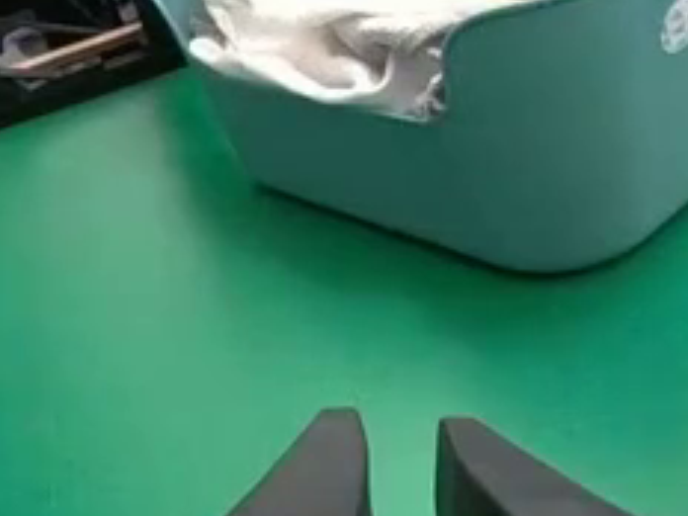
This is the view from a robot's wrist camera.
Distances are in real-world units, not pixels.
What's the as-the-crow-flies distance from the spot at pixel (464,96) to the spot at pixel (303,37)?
0.089 m
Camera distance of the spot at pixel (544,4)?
0.306 m
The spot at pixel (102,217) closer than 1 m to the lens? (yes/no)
Yes
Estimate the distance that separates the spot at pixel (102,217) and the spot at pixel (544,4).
0.322 m
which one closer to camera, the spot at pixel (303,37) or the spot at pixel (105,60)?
The spot at pixel (303,37)
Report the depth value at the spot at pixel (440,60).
0.335 m
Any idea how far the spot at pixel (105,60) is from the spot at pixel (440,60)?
0.497 m
